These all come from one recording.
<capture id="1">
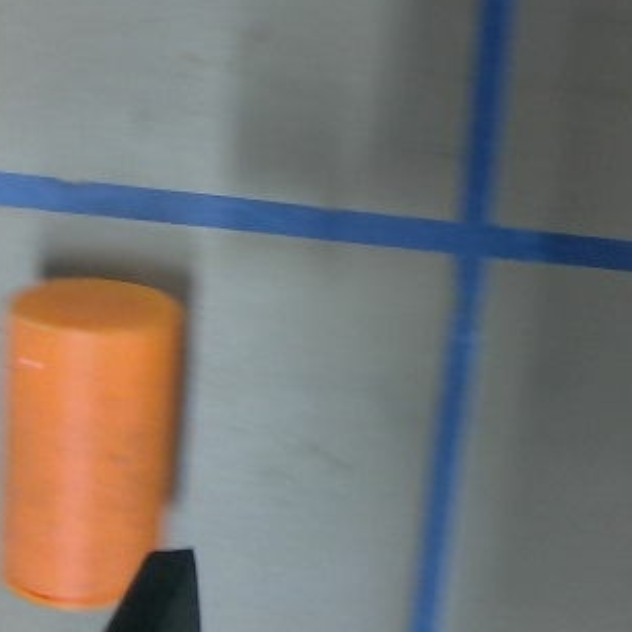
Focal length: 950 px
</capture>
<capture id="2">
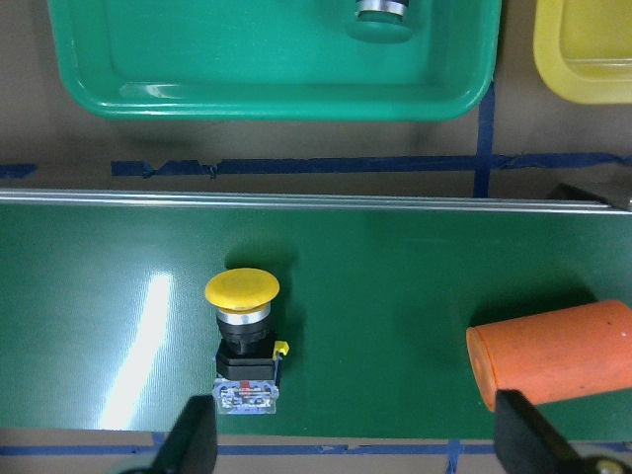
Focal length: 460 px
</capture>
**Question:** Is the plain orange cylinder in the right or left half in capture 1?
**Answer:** left

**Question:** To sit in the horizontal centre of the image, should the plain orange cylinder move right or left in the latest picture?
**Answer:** left

